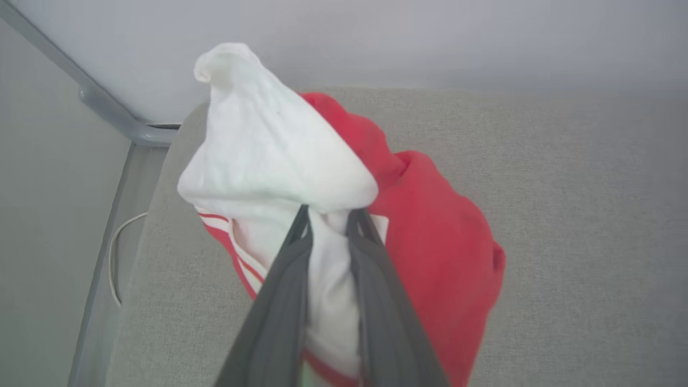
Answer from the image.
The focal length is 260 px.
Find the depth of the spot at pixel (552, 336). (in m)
approximately 0.224m
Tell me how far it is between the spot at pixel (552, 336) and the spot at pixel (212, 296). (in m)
approximately 0.316m
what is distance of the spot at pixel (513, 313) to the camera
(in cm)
approximately 23.2cm
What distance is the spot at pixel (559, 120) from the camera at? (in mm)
approximately 332mm
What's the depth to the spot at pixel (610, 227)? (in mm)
approximately 263mm
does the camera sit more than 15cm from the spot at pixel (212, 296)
yes
